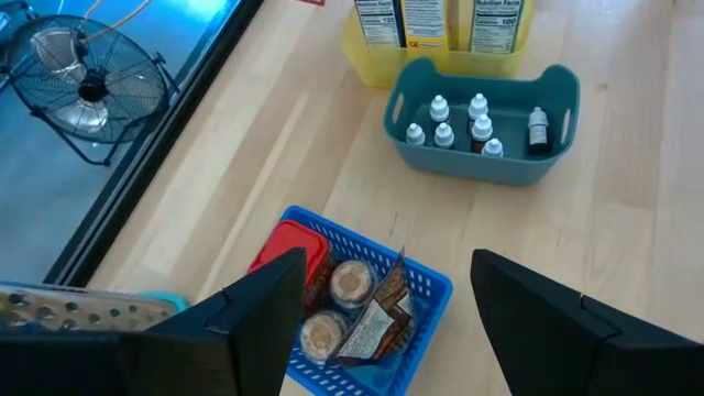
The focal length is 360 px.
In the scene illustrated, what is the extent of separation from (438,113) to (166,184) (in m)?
0.33

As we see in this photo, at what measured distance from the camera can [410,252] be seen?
0.33 meters

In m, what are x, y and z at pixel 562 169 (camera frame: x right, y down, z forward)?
(0.190, -0.029, 0.325)

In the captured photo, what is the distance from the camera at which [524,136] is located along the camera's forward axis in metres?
0.34

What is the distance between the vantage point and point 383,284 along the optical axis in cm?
21.3

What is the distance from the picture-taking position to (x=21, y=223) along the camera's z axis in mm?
1731

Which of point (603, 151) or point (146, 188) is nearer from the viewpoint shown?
point (603, 151)

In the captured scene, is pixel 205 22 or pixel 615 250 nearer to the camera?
pixel 615 250

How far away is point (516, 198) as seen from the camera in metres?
0.32

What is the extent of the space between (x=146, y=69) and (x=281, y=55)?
4.256 ft

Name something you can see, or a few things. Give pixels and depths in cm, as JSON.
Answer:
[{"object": "blue basket", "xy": [424, 292], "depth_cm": 27.7}]

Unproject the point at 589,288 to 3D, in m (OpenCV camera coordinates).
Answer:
(0.185, 0.069, 0.279)

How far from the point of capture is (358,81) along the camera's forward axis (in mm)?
433

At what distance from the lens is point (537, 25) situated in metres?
0.40

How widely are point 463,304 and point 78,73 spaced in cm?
176.6

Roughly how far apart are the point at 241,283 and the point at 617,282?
307mm

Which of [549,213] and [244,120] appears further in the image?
[244,120]

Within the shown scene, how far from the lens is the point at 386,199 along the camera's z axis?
356mm
